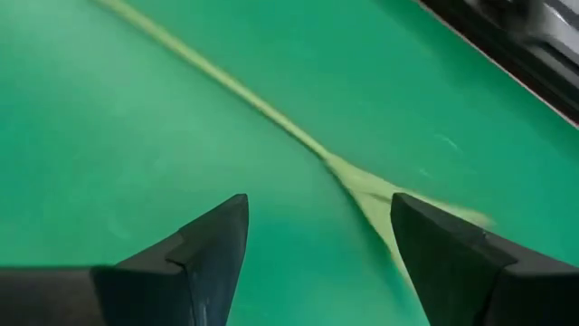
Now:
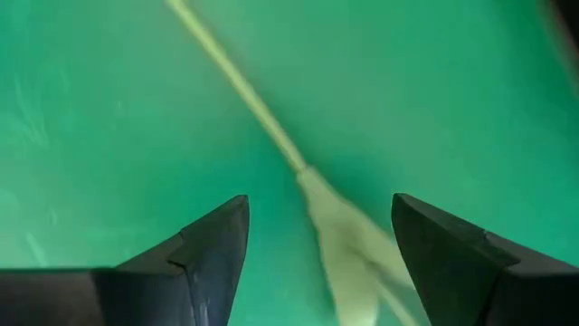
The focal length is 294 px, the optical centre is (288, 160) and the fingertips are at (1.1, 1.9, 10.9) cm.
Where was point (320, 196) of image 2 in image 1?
[347, 171]
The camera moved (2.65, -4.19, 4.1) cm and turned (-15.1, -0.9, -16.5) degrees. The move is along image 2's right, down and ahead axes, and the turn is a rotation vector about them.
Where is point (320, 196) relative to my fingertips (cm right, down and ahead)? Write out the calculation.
Same point in image 1: (347, 171)
Lens distortion: small
Without the rotation = (347, 171) rotated by (15.1, 0.9, 16.5) degrees = (358, 111)
Parallax in y = 111 - 196 = -85 px
Pixels from centre = 111 - 160 = -49 px
Depth = (focal length * move down - pixels from centre * move ahead) / parallax = (294 * (-4.19) - (-49) * 4.1) / (-85) = (-1231.86 - (-200.9)) / (-85) = -1030.96 / (-85) = 12.1 cm
Right of the camera = (x - centre x) * depth / focal length = (320 - 288) * 12.1 / 294 = 1.3 cm
Down from the camera = (y - centre y) * depth / focal length = (196 - 160) * 12.1 / 294 = 1.5 cm
Offset = (right, down, depth) - fingertips = (1.3, 1.5, 12.1) - (1.1, 1.9, 10.9) = (0.2, -0.4, 1.2) cm
Between the fingers? maybe
